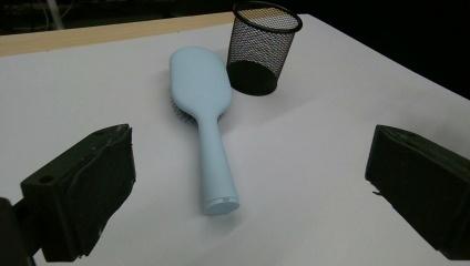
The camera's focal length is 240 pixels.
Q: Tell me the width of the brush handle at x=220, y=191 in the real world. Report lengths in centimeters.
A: Looks like 2.5 cm.
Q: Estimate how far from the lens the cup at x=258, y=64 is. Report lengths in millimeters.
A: I'd say 311 mm.
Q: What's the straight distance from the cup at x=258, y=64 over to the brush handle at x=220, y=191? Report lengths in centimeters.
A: Roughly 18.2 cm.
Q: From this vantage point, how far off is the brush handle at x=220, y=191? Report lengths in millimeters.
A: About 198 mm from the camera.
